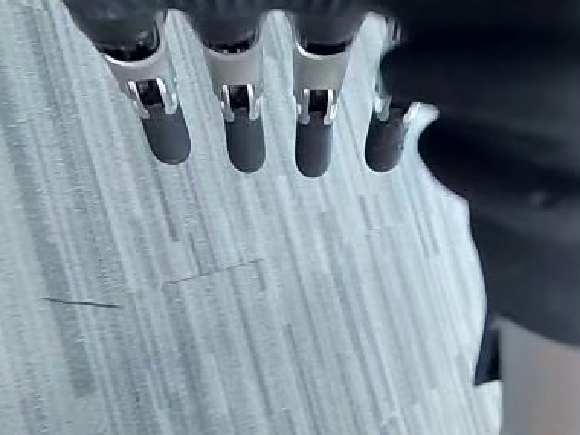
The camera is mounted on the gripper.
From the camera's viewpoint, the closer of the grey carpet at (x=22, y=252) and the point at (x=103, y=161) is the grey carpet at (x=22, y=252).
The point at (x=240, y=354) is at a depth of 85cm.
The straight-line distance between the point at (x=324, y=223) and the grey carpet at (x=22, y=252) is 67cm.
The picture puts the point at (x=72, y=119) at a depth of 73cm.
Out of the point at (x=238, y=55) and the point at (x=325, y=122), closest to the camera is the point at (x=238, y=55).
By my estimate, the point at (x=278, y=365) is 91cm from the camera.
